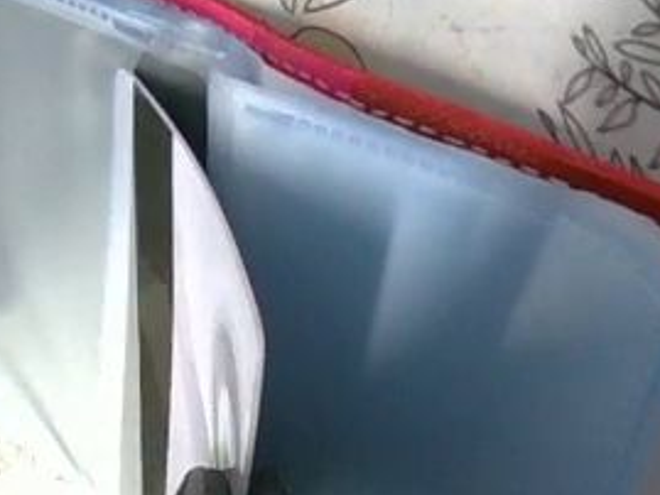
farther from lens, pixel (175, 6) or pixel (447, 35) ... pixel (175, 6)
pixel (69, 231)–pixel (383, 123) distance (cm) ... 6.3
distance between pixel (175, 6) and pixel (447, 35) (cm) ... 4.2
distance camera to pixel (69, 231) (cm) ... 16.0
pixel (383, 123) depth value (cm) ... 11.8
pixel (266, 385) range from camera (cm) ... 13.6
point-to-point distance pixel (266, 385)–pixel (246, 344) (cm) ... 1.5
